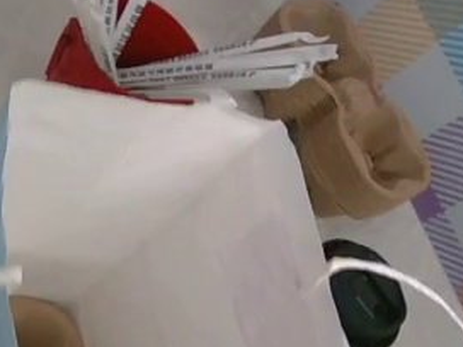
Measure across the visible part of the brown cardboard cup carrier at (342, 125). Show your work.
Real size ≈ 21.1 cm
Opposite edges: (282, 6), (385, 211)
Size in pixels = √((385 − 282)² + (211 − 6)²) = 229 px
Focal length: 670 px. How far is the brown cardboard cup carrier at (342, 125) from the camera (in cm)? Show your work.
Distance from the camera = focal length × real size / size in pixels = 670 × 21.1 / 229 = 61.7 cm
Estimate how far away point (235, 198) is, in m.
0.289
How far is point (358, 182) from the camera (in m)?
0.590
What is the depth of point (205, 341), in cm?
31.8
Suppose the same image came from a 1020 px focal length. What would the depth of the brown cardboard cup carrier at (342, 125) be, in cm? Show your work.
Distance from the camera = focal length × real size / size in pixels = 1020 × 21.1 / 229 = 94.0 cm
